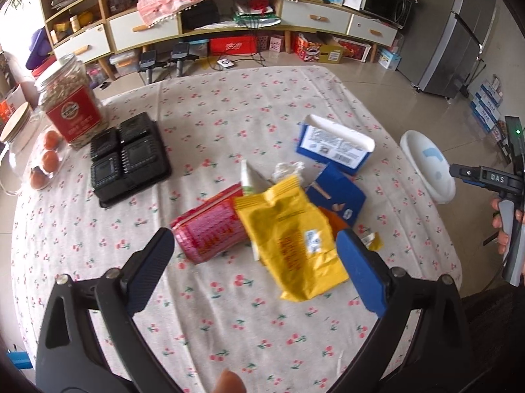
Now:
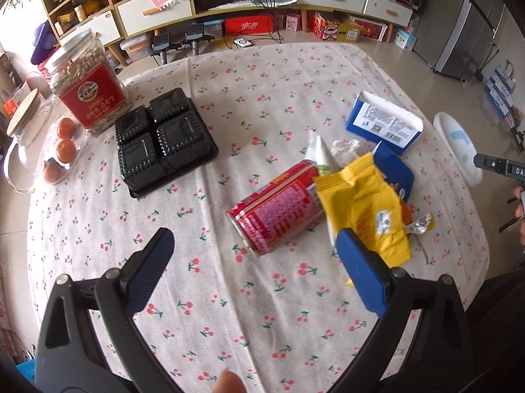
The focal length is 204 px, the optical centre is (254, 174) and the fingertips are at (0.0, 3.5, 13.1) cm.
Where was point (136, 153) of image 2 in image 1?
[106, 169]
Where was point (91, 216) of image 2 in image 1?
[67, 221]
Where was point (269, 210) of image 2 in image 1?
[199, 224]
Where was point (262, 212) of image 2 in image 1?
[193, 225]
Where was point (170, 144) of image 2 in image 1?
[131, 163]
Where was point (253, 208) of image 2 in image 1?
[187, 221]
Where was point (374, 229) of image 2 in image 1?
[304, 247]
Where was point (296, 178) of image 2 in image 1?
[227, 197]
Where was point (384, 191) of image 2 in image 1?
[310, 211]
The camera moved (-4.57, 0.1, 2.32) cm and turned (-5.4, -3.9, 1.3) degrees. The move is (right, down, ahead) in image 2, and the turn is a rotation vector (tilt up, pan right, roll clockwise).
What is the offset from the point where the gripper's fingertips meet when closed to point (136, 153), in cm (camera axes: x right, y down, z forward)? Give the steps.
In image 1: (106, 169)
Lens distortion: too large to triangulate
Depth ≈ 18.7 cm
Right of the camera ≈ -12.4 cm
Down from the camera ≈ -2.2 cm
Offset = (right, down, depth) − fingertips = (-12.4, -2.2, 18.7) − (0.0, 3.5, 13.1) = (-12.4, -5.7, 5.6) cm
Is that point where the fingertips would close? no
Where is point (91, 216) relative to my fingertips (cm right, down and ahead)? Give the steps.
In image 1: (67, 221)
Lens distortion: too large to triangulate
Depth ≈ 18.7 cm
Right of the camera ≈ -20.2 cm
Down from the camera ≈ 5.3 cm
Offset = (right, down, depth) − fingertips = (-20.2, 5.3, 18.7) − (0.0, 3.5, 13.1) = (-20.2, 1.8, 5.6) cm
Is that point where the fingertips would close? no
